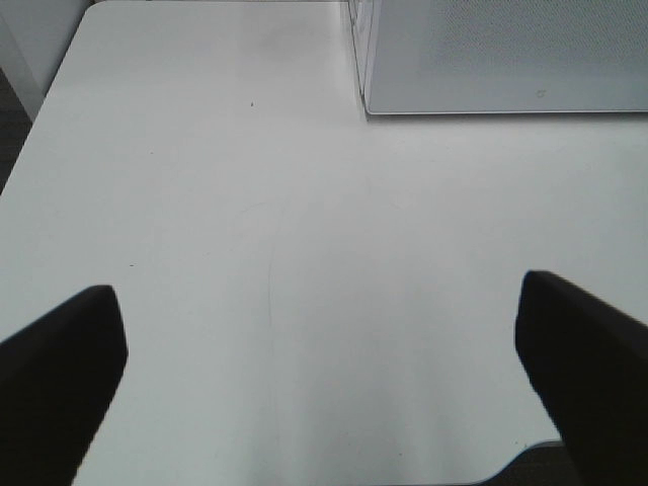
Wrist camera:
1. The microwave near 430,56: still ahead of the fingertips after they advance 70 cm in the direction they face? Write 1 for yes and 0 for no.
0
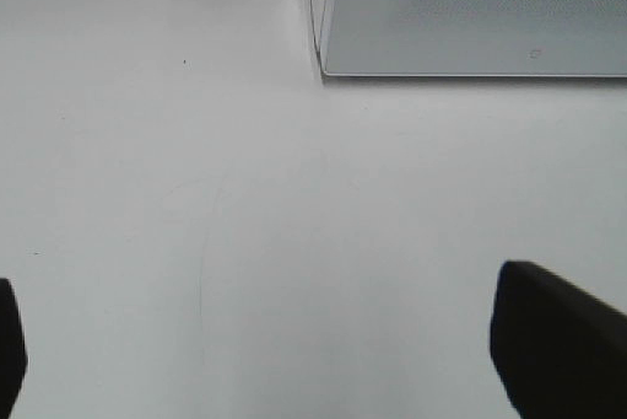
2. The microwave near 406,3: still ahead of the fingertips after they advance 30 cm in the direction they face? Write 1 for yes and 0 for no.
1
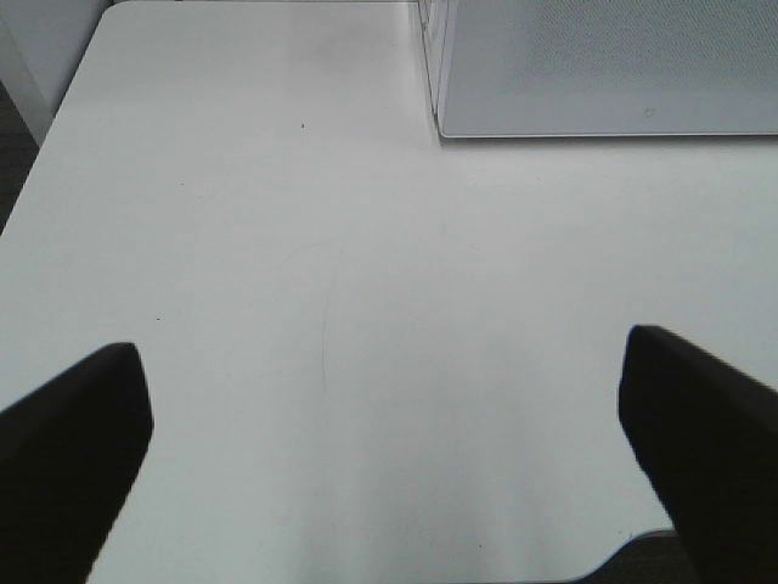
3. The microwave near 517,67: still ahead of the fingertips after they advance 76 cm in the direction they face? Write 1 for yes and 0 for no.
0
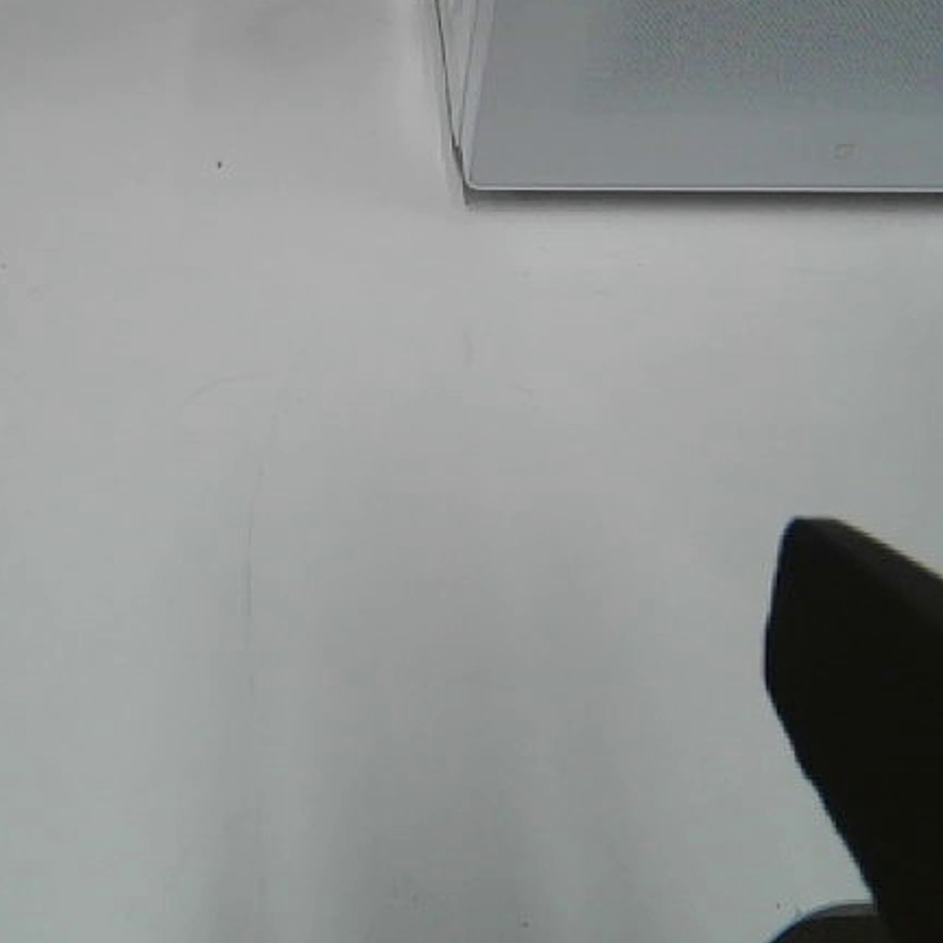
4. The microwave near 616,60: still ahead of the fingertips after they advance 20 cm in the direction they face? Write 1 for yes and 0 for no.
1
